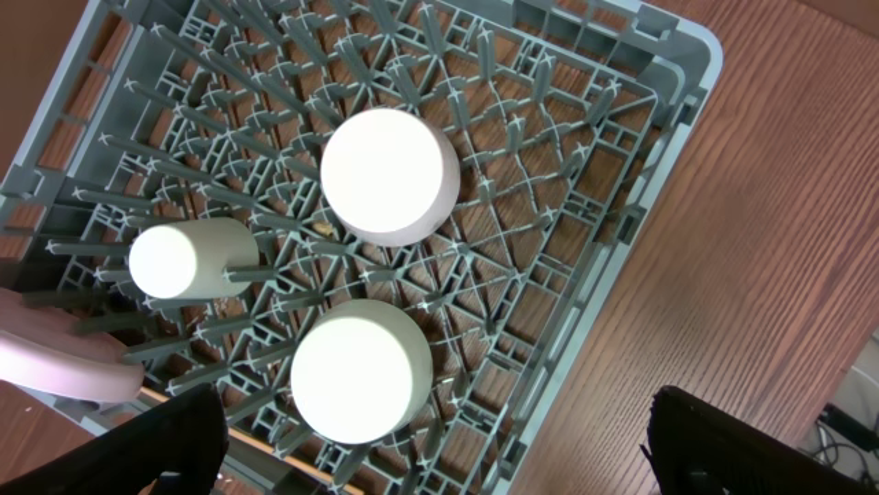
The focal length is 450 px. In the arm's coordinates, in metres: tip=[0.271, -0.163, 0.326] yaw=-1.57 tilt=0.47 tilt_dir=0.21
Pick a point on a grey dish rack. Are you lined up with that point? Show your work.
Grey dish rack: pixel (563, 87)
Going straight down, the gripper lands at: (472, 292)
Gap right in the image ≈ 0.085 m
Gap up in the image ≈ 0.194 m
Image right, in the arm's axes = (cos(yaw), sin(yaw)) = (cos(-1.57), sin(-1.57)) = (0.001, -1.000)
Image up, in the arm's axes = (-sin(yaw), cos(yaw)) = (1.000, 0.001)
Move = gap right * image right + gap up * image up = 0.085 * (0.001, -1.000) + 0.194 * (1.000, 0.001) = (0.194, -0.085) m
Goal = tip + move = (0.271, -0.163) + (0.194, -0.085) = (0.465, -0.248) m
Length of the move = sqrt(0.194^2 + (-0.085)^2) = 0.212 m
Lined up (within 0.02 m)? 0.212 >= 0.02, so no
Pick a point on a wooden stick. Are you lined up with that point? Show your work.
Wooden stick: pixel (261, 446)
Going straight down, the gripper lands at: (472, 292)
Gap right in the image ≈ -0.195 m
Gap up in the image ≈ -0.146 m
Image right, in the arm's axes = (cos(yaw), sin(yaw)) = (cos(-1.57), sin(-1.57)) = (0.001, -1.000)
Image up, in the arm's axes = (-sin(yaw), cos(yaw)) = (1.000, 0.001)
Move = gap right * image right + gap up * image up = -0.195 * (0.001, -1.000) + (-0.146) * (1.000, 0.001) = (-0.146, 0.195) m
Goal = tip + move = (0.271, -0.163) + (-0.146, 0.195) = (0.125, 0.032) m
Length of the move = sqrt((-0.146)^2 + 0.195^2) = 0.244 m
Lined up (within 0.02 m)? 0.244 >= 0.02, so no
